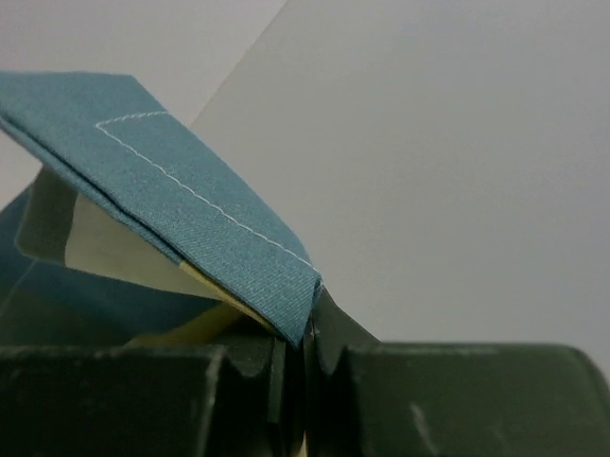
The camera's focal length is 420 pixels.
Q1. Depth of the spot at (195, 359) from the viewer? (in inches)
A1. about 1.4 inches

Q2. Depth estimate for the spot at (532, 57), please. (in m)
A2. about 0.456 meters

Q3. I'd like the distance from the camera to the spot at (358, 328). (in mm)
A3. about 93 millimeters

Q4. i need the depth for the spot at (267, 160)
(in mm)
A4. about 581 millimeters

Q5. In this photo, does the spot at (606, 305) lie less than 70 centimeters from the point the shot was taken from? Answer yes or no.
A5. yes

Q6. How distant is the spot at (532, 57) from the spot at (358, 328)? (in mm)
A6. about 481 millimeters

